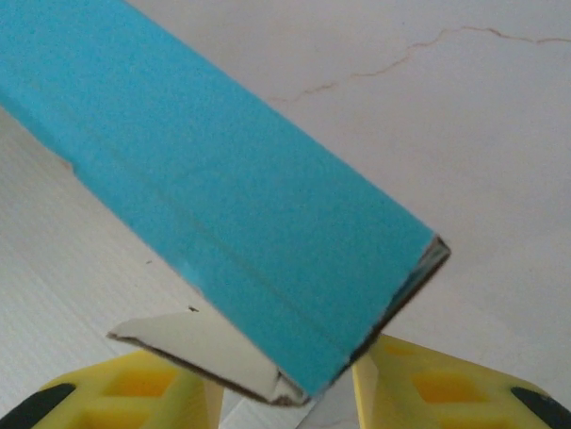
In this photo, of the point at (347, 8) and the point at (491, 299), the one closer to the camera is the point at (491, 299).
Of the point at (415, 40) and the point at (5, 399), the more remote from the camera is the point at (415, 40).
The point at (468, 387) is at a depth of 2.6 inches.
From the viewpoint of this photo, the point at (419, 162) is 7.4 inches away.
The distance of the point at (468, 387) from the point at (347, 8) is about 8.6 inches.
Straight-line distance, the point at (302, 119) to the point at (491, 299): 5.0 inches.
